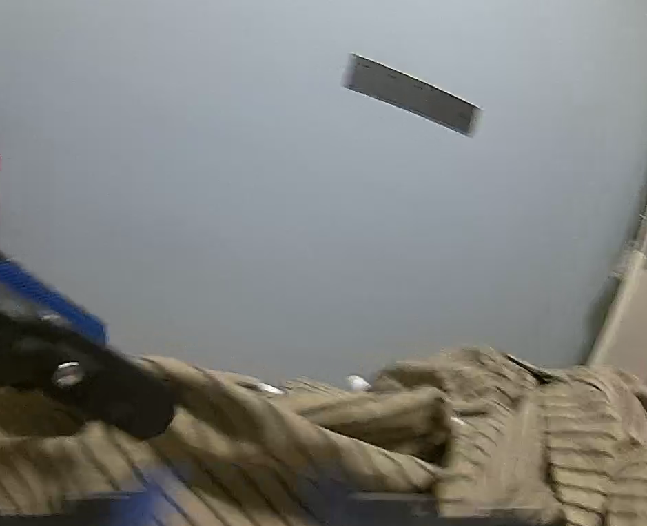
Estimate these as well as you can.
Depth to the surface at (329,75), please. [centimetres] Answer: 117.2
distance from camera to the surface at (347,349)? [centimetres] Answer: 143.4
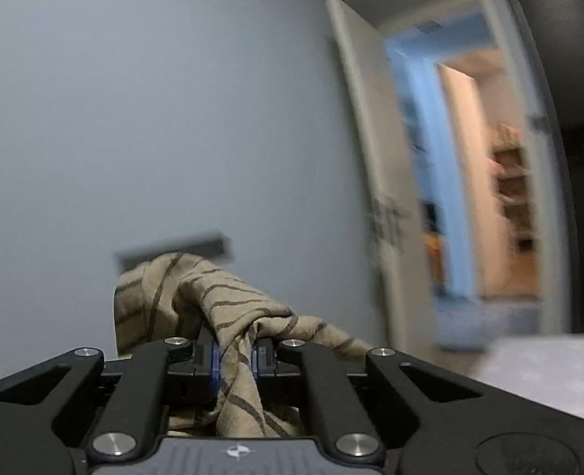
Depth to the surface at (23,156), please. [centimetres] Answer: 90.5
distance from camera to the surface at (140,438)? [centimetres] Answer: 6.0
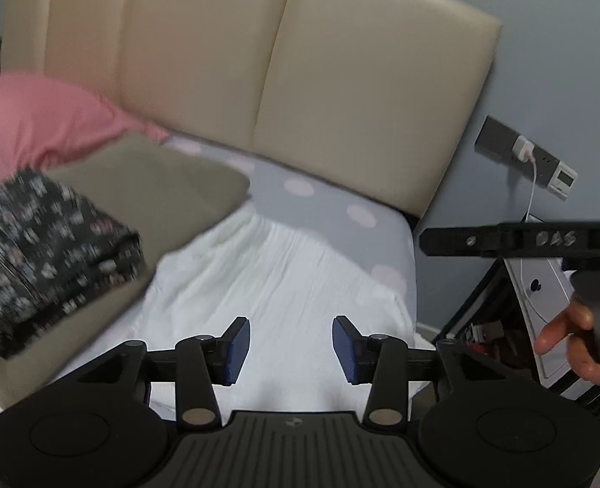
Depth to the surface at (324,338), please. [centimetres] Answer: 31.1
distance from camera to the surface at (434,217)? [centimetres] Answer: 82.8
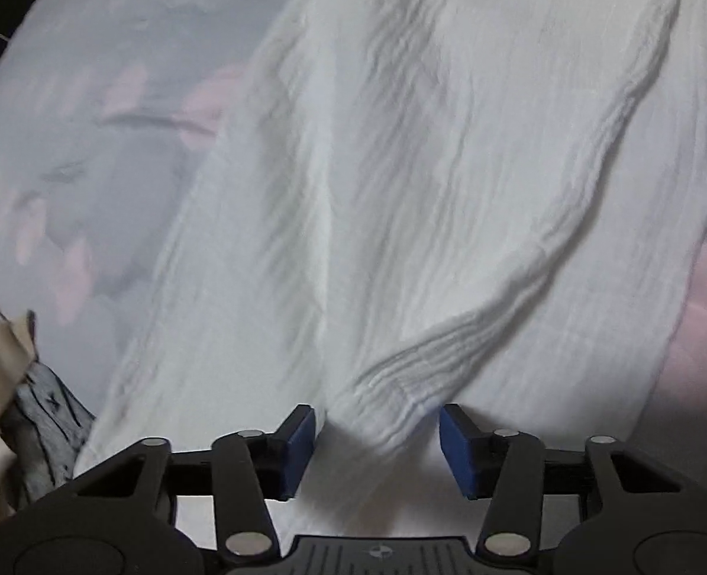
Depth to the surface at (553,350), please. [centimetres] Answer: 14.9
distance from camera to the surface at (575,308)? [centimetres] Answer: 15.0
